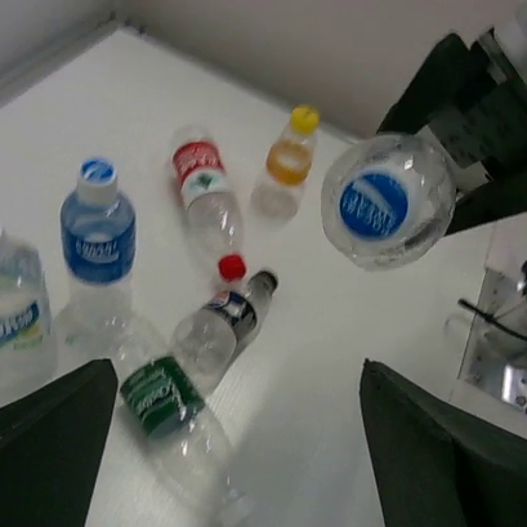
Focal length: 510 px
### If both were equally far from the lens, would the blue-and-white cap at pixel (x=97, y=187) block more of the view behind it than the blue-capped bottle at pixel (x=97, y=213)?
No

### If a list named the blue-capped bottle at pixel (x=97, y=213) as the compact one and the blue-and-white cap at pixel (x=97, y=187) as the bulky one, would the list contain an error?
Yes

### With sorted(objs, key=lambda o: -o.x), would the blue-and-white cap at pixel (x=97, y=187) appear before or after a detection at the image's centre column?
After

